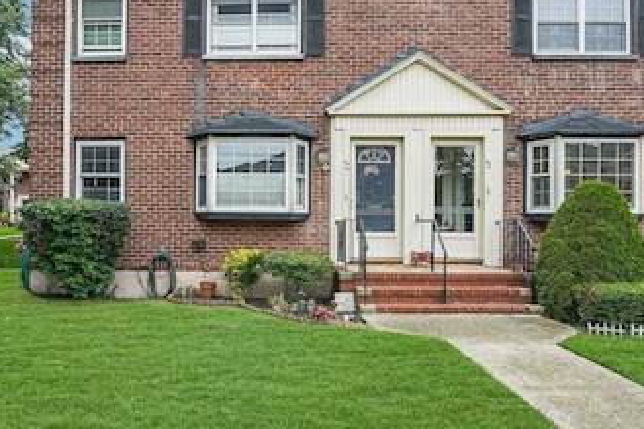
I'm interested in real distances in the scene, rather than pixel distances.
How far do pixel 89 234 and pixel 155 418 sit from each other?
6.06 meters

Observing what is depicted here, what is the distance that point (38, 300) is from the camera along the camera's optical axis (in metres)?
10.2

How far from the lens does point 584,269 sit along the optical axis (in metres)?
9.10

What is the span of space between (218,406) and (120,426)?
0.79 metres

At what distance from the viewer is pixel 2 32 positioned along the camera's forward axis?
87.7 feet

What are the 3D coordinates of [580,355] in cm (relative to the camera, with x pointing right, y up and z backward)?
(278, -154, -715)

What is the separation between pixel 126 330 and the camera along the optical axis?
781 centimetres

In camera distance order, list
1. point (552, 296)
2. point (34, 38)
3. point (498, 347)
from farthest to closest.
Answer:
point (34, 38), point (552, 296), point (498, 347)

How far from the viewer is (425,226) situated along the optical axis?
11678 millimetres

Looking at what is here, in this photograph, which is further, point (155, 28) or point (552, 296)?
point (155, 28)

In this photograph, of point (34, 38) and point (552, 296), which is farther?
point (34, 38)

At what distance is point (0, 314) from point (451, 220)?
7.72 m

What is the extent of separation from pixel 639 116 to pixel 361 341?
7.66 meters

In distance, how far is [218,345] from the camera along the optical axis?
7.03m

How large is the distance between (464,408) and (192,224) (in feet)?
24.0

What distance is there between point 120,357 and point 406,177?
263 inches

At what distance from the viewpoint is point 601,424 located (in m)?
4.94

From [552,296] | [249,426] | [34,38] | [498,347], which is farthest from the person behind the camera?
[34,38]

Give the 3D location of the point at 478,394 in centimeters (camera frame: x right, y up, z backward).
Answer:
(128, -150, -540)

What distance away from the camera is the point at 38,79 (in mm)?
11336

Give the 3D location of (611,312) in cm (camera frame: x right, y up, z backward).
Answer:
(363, -124, -836)

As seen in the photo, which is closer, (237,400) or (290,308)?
(237,400)

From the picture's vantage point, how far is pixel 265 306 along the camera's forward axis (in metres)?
10.7
